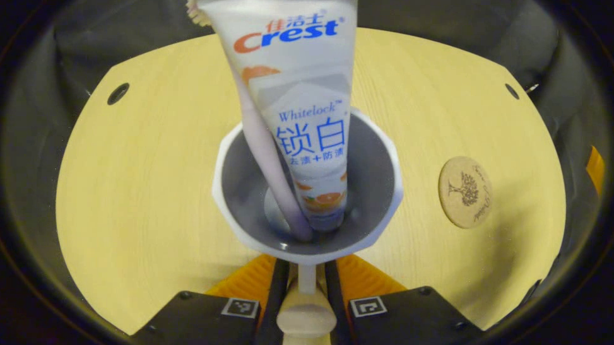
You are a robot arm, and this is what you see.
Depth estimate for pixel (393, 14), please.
31.1 centimetres

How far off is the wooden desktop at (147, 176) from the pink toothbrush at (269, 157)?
19.0 centimetres

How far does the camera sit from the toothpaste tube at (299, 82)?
5.4 centimetres

